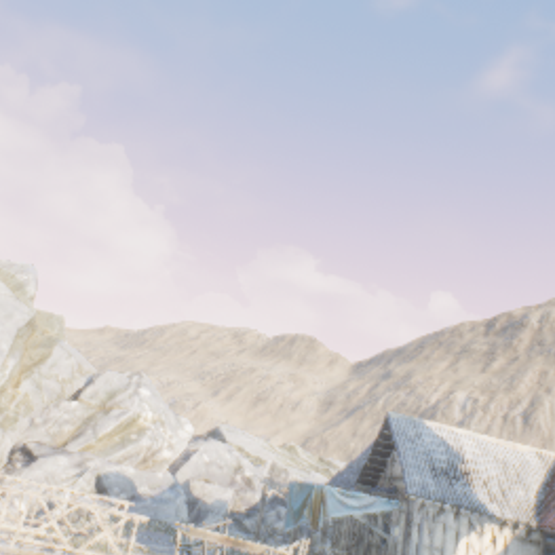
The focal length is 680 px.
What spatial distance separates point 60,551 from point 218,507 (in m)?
21.0

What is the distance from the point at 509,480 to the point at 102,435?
19958 mm

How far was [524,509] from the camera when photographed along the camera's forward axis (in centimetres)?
2679

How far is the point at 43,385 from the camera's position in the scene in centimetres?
3874

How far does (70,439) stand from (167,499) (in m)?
6.22

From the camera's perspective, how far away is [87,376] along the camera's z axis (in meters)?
42.4

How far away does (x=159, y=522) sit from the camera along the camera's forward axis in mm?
30429

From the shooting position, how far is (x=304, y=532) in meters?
35.8

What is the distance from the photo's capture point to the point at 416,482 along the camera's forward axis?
1015 inches

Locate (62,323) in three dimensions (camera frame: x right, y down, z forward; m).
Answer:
(-15.36, 3.11, 47.58)

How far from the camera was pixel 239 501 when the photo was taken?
38266mm

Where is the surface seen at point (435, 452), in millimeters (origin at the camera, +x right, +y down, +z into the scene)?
(6097, 6714, 27563)

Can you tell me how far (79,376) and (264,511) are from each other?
13.9 meters

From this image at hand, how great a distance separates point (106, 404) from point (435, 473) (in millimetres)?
19588

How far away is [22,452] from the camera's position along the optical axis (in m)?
34.1

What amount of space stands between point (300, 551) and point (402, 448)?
618 inches

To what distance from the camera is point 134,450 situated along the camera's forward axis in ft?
119

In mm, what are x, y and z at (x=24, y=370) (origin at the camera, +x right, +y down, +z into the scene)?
(-14507, 5133, 38387)
